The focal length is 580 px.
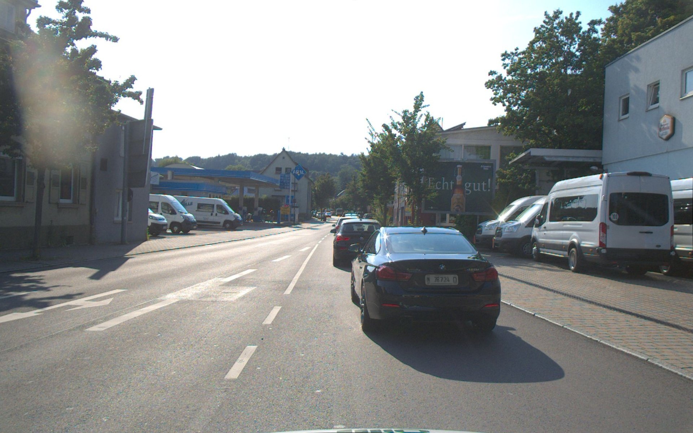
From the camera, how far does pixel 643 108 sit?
23.9m

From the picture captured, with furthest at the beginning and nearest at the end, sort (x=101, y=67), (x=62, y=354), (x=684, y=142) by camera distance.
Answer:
(x=684, y=142) → (x=101, y=67) → (x=62, y=354)

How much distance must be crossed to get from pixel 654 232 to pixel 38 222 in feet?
58.2

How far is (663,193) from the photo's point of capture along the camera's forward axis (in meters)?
15.6

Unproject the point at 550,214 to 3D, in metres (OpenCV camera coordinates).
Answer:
(6.63, 0.04, 19.52)

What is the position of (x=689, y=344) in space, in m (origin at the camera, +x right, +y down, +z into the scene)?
(4.09, 1.51, 7.06)

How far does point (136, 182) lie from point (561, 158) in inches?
768

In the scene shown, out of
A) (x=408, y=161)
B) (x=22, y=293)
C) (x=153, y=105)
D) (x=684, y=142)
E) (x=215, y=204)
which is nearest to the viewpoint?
(x=22, y=293)

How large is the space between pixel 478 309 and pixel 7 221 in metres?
18.2

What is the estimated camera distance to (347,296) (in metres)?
11.3

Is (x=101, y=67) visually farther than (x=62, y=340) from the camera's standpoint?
Yes

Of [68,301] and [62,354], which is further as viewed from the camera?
[68,301]

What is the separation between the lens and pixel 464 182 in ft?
102

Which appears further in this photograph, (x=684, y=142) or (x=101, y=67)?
(x=684, y=142)

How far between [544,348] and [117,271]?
12455 mm

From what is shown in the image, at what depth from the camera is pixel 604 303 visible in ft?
33.9

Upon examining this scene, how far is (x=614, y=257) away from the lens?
15195 millimetres

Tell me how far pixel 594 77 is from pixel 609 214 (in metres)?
15.0

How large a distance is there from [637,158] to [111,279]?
2078cm

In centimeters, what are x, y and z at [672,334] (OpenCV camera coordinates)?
(420, 151, 763)

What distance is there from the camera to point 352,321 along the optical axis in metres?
8.54

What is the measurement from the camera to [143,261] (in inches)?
760

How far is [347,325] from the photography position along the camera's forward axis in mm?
8276
